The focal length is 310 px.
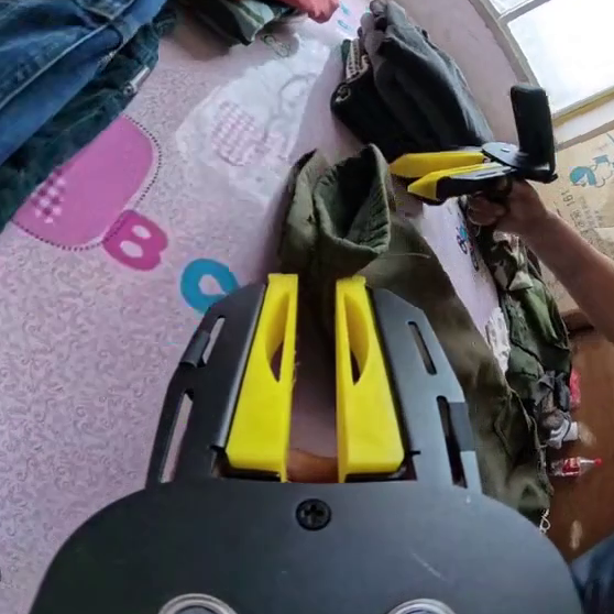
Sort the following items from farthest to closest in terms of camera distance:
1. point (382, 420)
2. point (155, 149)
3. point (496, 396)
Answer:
point (496, 396) → point (155, 149) → point (382, 420)

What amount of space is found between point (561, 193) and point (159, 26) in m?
2.16

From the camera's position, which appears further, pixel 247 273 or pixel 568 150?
pixel 568 150

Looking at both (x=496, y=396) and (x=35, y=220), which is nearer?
(x=35, y=220)

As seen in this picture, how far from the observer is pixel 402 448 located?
0.07m

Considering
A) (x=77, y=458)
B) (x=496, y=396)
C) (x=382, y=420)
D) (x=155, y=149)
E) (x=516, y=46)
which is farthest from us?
(x=516, y=46)

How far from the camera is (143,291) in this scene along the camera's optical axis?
204 millimetres

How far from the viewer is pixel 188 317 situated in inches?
8.79

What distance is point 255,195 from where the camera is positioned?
295 mm

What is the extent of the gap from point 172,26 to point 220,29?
2.85 inches

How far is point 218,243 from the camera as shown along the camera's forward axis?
255mm

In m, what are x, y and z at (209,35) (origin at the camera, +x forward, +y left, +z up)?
(0.300, 0.131, 0.357)

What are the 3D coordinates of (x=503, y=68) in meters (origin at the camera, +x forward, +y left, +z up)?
(1.346, -1.257, 1.472)

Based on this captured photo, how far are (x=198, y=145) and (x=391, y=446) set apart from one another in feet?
0.97

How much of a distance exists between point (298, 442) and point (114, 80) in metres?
0.36

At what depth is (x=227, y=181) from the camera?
0.28 meters

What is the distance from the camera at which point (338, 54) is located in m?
0.55

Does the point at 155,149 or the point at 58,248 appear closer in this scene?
the point at 58,248

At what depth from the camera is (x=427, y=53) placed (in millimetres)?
348

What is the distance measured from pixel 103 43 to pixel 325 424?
13.75 inches

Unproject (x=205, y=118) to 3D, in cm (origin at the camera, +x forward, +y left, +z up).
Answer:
(27.2, 10.6, 19.3)

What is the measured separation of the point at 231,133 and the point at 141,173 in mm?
120

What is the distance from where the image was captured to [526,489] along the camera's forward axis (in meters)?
0.61
